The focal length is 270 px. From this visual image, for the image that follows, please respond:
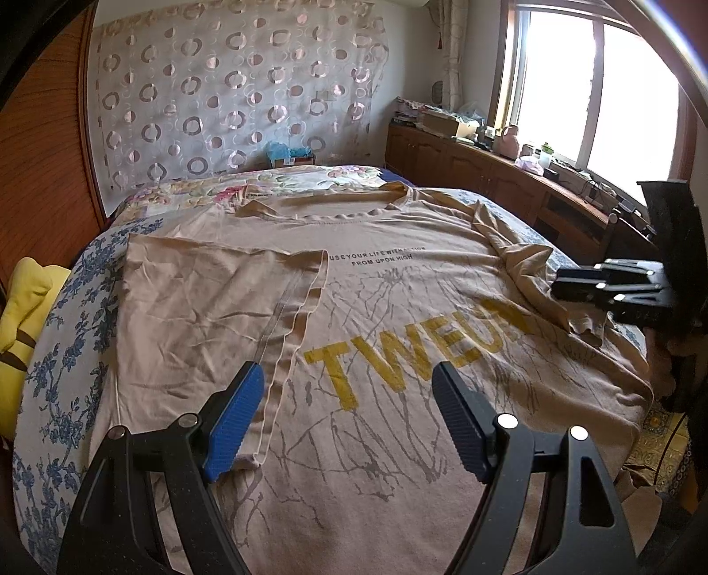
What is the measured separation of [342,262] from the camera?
0.789 ft

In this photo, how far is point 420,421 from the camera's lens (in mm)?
136

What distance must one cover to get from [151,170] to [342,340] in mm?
2080

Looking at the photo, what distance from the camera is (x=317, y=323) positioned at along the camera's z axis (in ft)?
0.607

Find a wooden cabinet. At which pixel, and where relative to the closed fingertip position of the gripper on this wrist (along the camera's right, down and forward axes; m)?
[487,164], offset (0.812, -0.807, 1.159)

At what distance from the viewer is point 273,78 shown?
1391 mm

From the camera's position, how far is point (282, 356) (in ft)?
0.527

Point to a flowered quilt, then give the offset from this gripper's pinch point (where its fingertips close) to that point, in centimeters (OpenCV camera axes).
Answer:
(288, 182), offset (-26.6, -56.9, 103.1)

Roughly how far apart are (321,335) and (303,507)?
0.107 metres

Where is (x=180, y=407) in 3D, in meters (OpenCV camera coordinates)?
(-0.092, 0.060, 0.123)

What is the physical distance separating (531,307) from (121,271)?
1.319 ft

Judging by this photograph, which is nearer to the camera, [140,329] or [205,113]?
[140,329]

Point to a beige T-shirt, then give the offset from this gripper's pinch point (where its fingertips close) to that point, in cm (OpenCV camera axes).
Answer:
[398, 310], offset (3.9, -2.6, 7.1)

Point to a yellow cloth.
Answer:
(27, 301)

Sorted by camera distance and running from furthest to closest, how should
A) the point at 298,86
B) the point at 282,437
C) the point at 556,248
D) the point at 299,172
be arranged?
the point at 298,86 > the point at 299,172 > the point at 556,248 > the point at 282,437

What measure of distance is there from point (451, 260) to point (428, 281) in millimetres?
51

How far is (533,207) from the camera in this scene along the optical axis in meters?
1.113

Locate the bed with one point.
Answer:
(67, 354)

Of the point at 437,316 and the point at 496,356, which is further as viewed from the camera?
the point at 437,316

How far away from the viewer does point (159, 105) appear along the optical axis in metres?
1.156

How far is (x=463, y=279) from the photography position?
0.240m

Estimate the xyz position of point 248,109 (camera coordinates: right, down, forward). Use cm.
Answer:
(-67.5, -131.0, 148.1)

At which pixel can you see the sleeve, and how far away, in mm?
(199, 310), 180 mm
